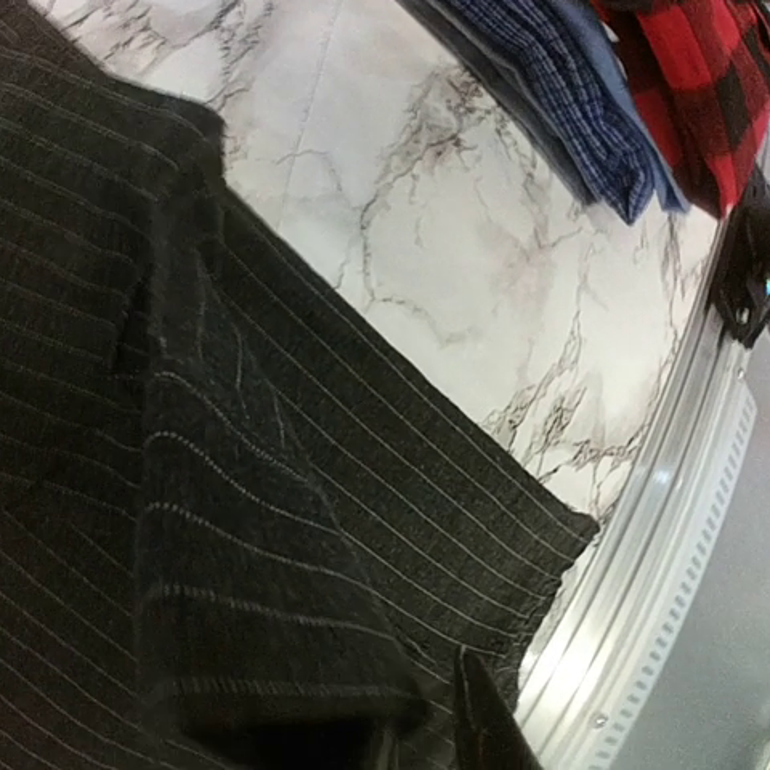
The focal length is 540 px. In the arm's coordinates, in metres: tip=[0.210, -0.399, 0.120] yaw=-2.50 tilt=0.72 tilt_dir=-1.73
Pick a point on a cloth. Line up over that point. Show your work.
Cloth: pixel (705, 64)
Where the gripper would land: (271, 559)
Offset right in the picture ≈ 0.143 m
Offset up in the picture ≈ 0.194 m
Picture right, in the arm's axes = (cos(yaw), sin(yaw)) = (cos(-2.50), sin(-2.50)) = (-0.801, -0.598)
Picture up, in the arm's axes = (-sin(yaw), cos(yaw)) = (0.598, -0.801)
Move = offset right * picture right + offset up * picture up = 0.143 * (-0.801, -0.598) + 0.194 * (0.598, -0.801) = (0.001, -0.241) m
New position = tip + move = (0.210, -0.399) + (0.001, -0.241) = (0.211, -0.640) m
Distance to move = sqrt(0.001^2 + (-0.241)^2) = 0.241 m
Lined up before moving (within 0.02 m)? 0.241 >= 0.02, so no
